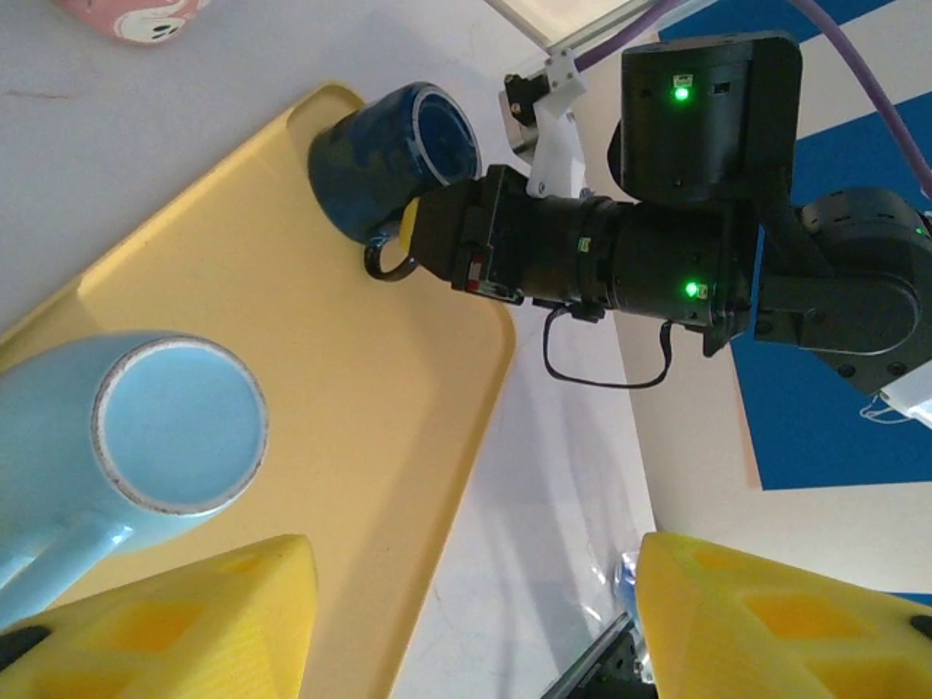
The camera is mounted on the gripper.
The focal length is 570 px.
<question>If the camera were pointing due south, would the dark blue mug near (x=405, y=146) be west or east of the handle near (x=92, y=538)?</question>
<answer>west</answer>
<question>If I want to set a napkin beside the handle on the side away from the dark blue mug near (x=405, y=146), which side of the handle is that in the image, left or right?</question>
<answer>left</answer>
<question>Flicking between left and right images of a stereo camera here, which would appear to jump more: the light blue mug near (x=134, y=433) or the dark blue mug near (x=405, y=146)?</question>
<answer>the light blue mug</answer>
